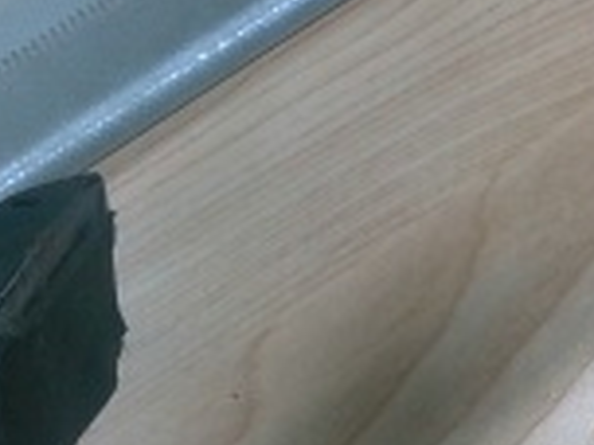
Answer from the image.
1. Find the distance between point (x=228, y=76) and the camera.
17.3 centimeters
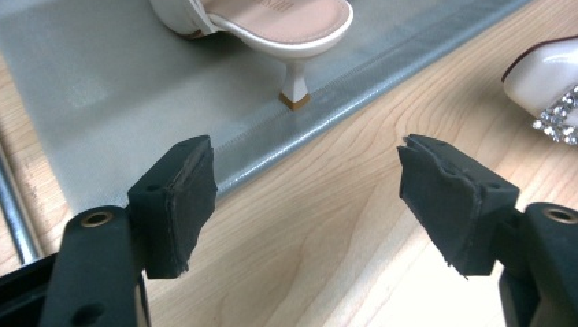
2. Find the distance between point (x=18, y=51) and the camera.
21.4 centimeters
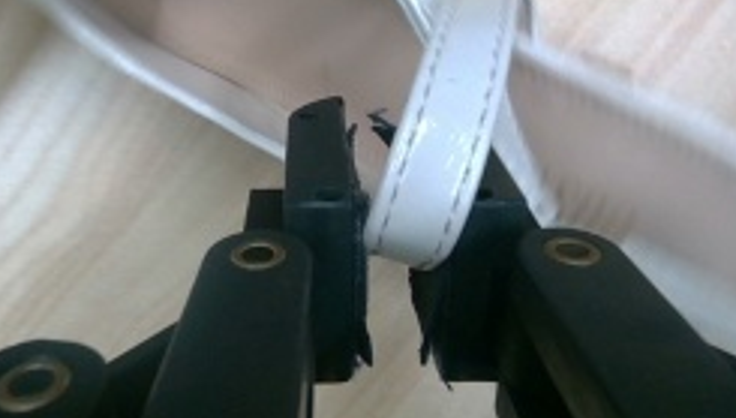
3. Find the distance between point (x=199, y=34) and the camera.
17.9 centimeters
